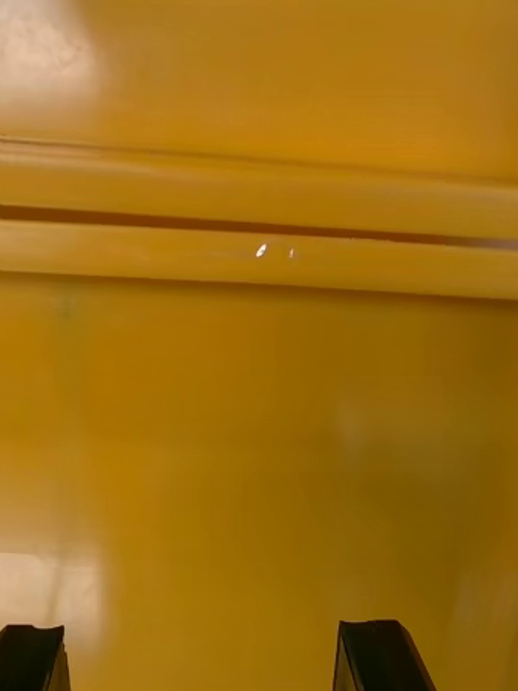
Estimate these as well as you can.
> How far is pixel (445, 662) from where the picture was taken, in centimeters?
about 30.8 centimeters
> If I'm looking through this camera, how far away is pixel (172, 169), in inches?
about 6.7 inches
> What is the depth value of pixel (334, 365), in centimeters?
about 25.8 centimeters
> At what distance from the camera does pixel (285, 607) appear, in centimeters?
about 28.8 centimeters
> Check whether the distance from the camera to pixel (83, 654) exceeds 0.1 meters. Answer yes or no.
yes
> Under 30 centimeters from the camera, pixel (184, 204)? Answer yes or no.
yes
